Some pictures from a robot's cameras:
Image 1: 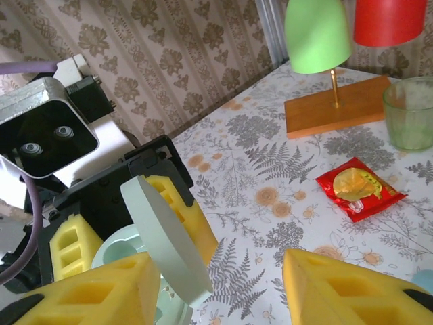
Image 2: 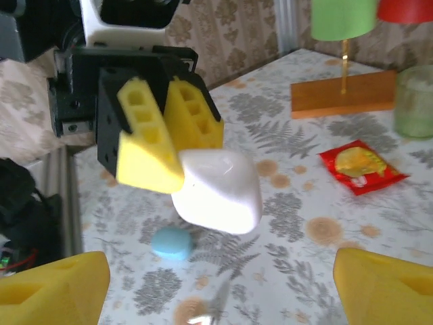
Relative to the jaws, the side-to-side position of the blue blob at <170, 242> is 0.06 m to the left.
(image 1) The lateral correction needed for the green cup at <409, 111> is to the right.
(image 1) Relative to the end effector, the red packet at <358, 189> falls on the right.
